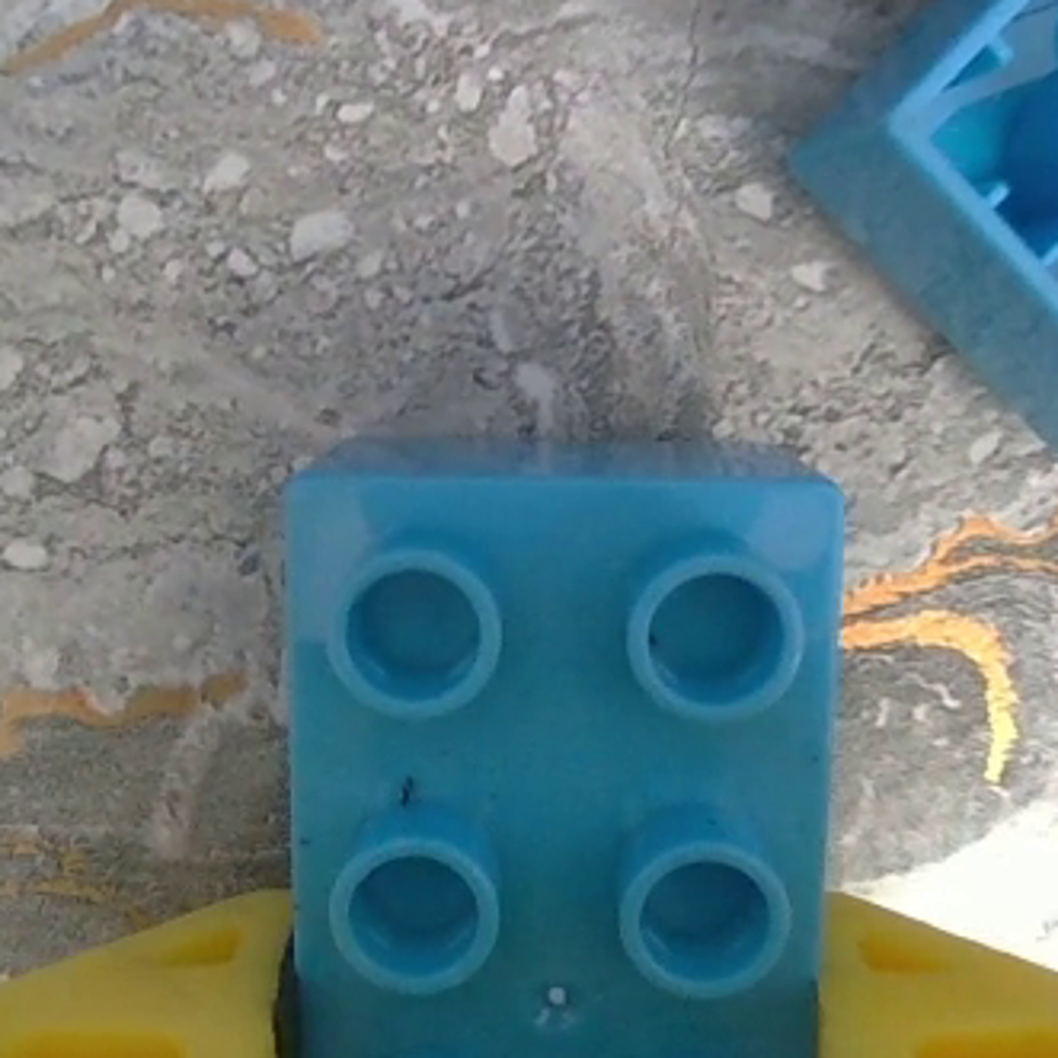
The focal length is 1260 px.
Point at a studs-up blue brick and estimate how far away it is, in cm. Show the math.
Location: (564, 653)
Edge pixels: (295, 853), (823, 853)
Apparent span = 823 − 295 = 528 px
Physical span ≈ 3.2 cm
Distance = focal length × physical span / apparent span = 1260 × 3.2 / 528 = 7.6 cm
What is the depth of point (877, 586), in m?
0.097
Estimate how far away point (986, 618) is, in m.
0.098
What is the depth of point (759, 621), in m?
0.073
